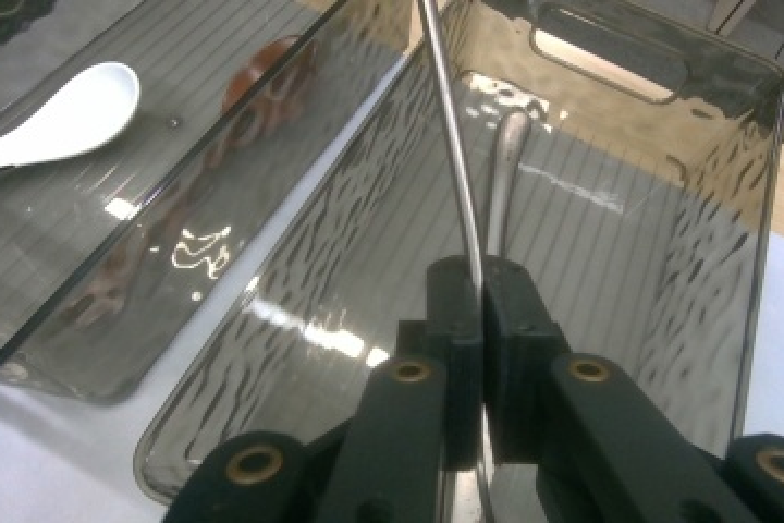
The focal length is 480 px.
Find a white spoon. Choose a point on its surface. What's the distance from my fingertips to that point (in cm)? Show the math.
Where the fingertips would meet: at (468, 290), depth ≈ 11.2 cm
White spoon: at (83, 116), depth ≈ 22.5 cm
Forward = object depth - fingertip depth = 22.5 - 11.2 = 11.3 cm
Right of the fingertips ≈ -17.5 cm
Down from the fingertips ≈ -7.6 cm
Total distance = √(forward² + right² + down²) = √(11.3² + (-17.5)² + (-7.6)²) = 22.2 cm
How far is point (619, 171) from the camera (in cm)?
27.7
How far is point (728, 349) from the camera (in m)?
0.16
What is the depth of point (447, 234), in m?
0.25
